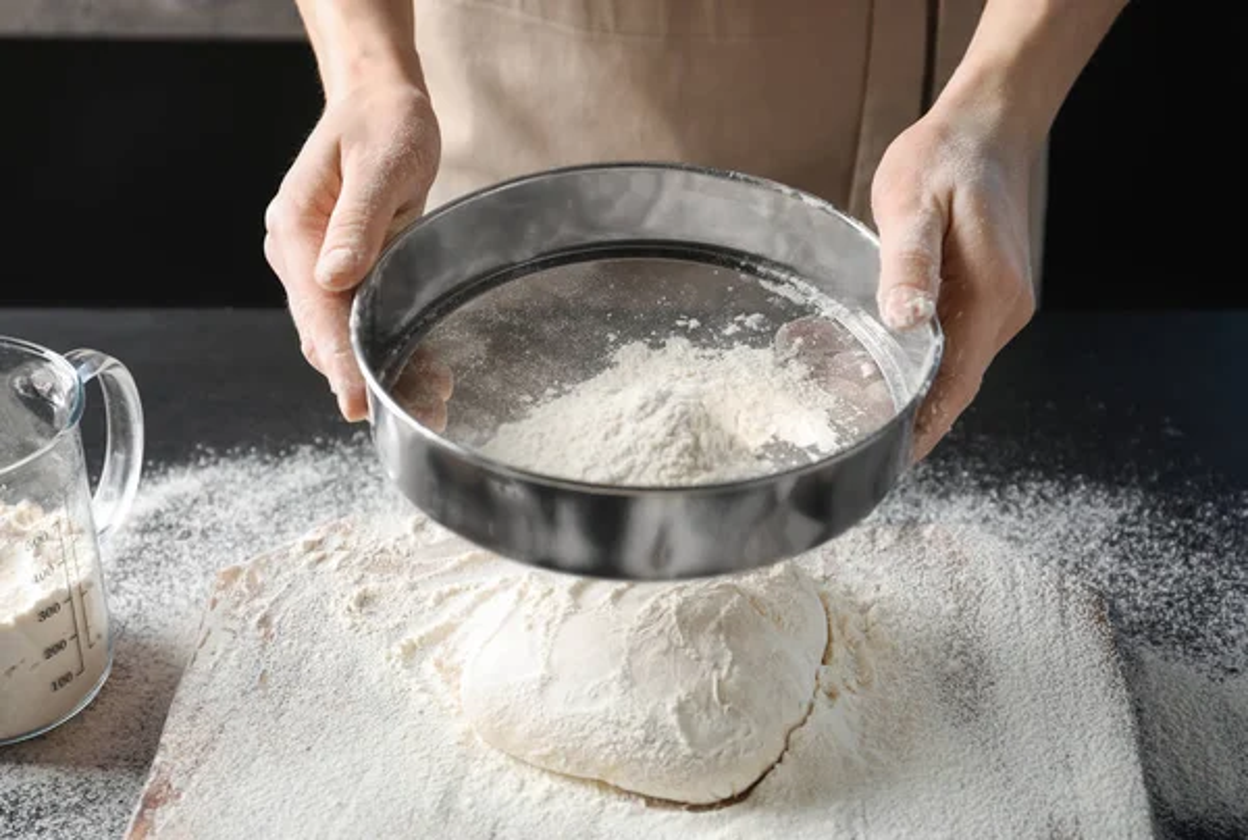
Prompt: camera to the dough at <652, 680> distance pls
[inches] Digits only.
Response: 36.1

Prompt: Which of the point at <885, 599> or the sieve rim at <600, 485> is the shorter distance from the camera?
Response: sieve rim at <600, 485>

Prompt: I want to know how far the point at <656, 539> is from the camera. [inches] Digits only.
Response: 30.3

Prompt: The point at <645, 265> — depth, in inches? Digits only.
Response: 36.2

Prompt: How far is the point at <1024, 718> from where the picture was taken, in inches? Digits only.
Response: 37.6

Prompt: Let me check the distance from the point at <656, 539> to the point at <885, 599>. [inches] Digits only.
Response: 10.9

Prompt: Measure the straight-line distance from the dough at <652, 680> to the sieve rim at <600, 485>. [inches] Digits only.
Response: 7.3

